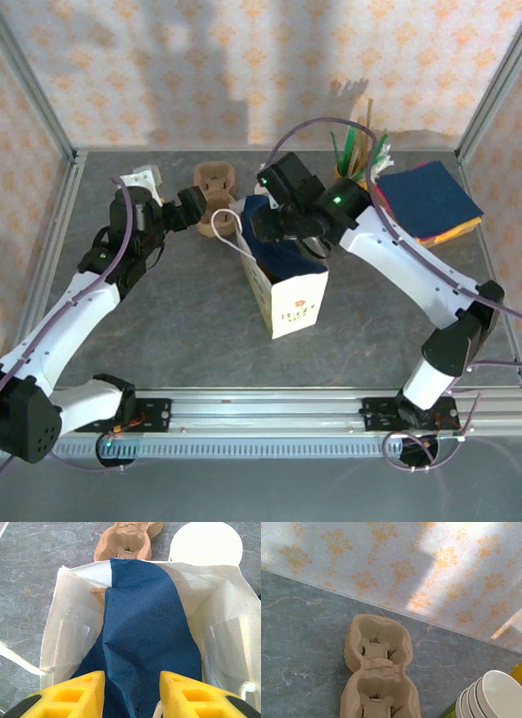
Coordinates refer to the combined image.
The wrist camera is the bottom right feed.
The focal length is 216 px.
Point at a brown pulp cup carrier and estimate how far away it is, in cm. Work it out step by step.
Pixel: (377, 684)
Opposite edges: (347, 682), (412, 682)
Size in pixels = 412 - 347 = 65 px
Real size: about 9.6 cm
Depth = focal length * real size / size in pixels = 216 * 9.6 / 65 = 31.9 cm
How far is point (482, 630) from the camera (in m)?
0.654
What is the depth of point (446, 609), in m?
0.579
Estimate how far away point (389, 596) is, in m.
0.534
